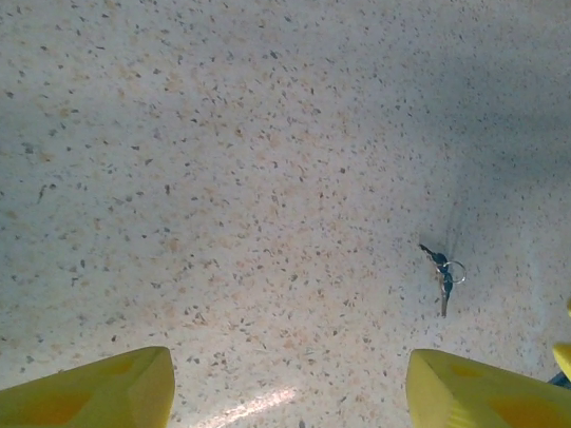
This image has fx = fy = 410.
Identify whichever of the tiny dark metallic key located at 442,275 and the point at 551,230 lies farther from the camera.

point at 551,230

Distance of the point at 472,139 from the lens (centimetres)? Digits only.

32

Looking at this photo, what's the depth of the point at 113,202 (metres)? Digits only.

0.17

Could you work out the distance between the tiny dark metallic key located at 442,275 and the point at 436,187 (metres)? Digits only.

0.06

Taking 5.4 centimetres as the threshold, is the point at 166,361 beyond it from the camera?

yes

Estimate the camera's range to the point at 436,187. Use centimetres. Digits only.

29

